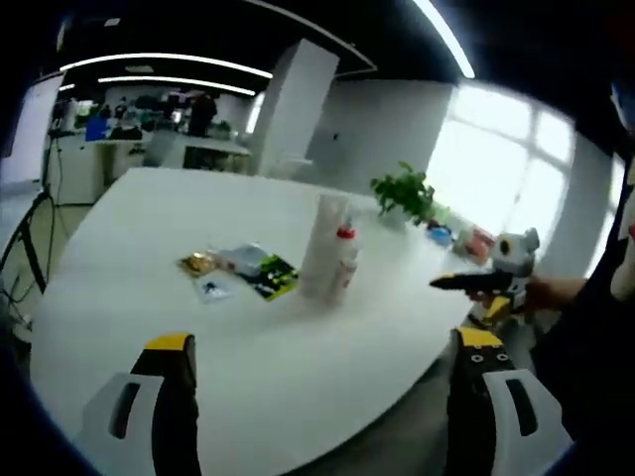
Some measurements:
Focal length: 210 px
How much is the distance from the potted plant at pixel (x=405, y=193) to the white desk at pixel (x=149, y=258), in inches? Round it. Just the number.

42

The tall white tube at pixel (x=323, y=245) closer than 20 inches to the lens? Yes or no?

Yes

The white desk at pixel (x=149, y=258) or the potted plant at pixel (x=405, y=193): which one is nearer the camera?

white desk

